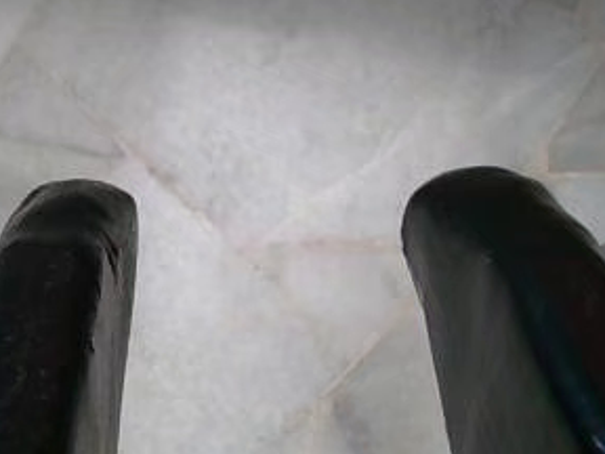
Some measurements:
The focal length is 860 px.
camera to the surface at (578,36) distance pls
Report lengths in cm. 62.8 cm
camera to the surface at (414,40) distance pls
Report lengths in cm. 64.0 cm
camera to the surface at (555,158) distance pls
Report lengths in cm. 63.5 cm
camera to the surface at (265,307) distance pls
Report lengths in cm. 66.2 cm
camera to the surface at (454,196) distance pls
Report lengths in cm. 9.3 cm
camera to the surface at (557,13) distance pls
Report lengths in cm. 62.8 cm
